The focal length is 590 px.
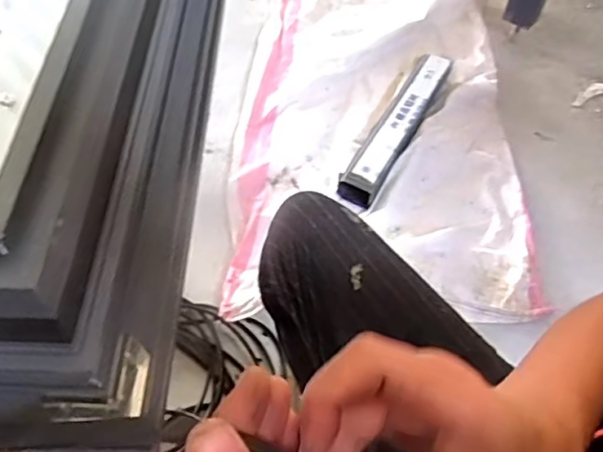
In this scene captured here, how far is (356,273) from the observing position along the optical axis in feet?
1.939

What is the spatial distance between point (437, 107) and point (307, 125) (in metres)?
0.320

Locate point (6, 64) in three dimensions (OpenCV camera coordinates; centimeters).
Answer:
(-9.4, -5.1, 18.3)

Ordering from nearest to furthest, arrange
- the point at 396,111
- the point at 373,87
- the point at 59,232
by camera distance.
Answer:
the point at 59,232 < the point at 396,111 < the point at 373,87

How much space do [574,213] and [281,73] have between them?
769 mm

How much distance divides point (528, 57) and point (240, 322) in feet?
3.560

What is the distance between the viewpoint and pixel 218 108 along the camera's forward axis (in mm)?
1392

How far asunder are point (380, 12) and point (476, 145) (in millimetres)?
548

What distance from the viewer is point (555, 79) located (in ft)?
5.085

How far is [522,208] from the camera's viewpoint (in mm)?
1275

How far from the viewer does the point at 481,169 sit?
1340 millimetres

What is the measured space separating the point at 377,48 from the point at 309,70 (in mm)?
189

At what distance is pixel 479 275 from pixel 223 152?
24.53 inches

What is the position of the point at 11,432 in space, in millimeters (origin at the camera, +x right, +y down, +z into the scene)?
(-94, 67, 185)

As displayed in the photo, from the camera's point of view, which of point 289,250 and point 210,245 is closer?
point 289,250

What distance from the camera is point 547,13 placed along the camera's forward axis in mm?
1684

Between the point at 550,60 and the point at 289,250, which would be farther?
the point at 550,60

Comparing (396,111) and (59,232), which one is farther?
(396,111)

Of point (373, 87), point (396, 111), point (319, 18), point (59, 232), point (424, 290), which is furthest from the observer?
point (319, 18)

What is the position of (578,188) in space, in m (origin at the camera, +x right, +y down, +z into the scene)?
(0.615, -0.085, 1.330)

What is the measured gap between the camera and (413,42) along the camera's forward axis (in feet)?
5.034

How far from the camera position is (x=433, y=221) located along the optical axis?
1235 millimetres

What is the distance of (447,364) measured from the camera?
0.248 metres
